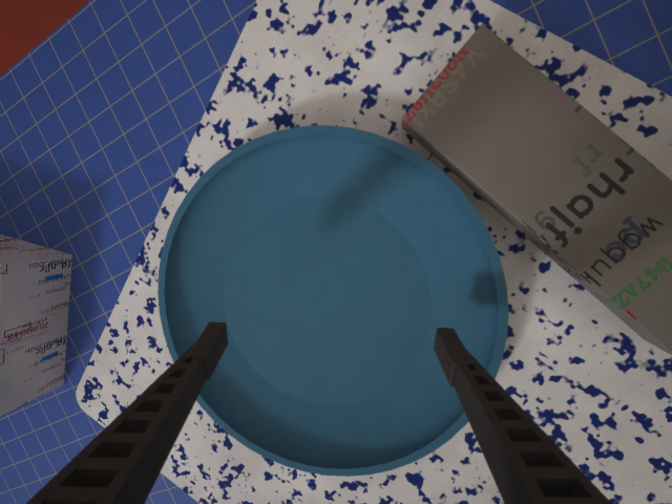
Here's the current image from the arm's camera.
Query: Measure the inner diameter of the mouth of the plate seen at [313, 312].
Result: 20.0 centimetres
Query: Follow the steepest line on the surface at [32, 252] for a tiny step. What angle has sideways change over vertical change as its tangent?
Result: 0 degrees
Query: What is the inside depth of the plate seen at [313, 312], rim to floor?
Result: 1.6 centimetres
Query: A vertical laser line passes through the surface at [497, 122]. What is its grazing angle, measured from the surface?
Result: 90 degrees
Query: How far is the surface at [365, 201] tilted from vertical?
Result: 79 degrees
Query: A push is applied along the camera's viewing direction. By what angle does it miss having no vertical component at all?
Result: 76 degrees
